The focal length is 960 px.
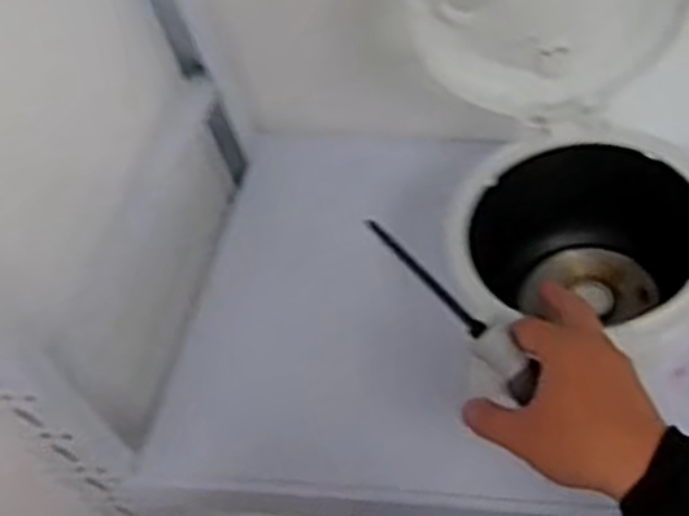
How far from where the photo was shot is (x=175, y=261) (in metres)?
1.01

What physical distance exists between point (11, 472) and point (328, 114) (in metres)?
0.49

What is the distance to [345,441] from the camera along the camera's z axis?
1.18 metres

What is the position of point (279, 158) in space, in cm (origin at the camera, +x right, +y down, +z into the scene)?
(-6.5, -11.0, 112.1)

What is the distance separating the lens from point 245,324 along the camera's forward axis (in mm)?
1176

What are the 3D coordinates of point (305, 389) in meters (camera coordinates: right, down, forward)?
(-0.041, 0.160, 1.187)

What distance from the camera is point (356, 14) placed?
101.4 centimetres

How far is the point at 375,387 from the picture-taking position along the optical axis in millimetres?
1178

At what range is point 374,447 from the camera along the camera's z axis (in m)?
1.17

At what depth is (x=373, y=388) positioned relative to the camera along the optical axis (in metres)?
1.18

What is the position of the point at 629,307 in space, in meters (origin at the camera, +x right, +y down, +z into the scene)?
(0.237, 0.041, 0.766)

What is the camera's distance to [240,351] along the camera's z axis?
118.2cm

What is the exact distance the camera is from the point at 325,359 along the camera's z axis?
1185 millimetres
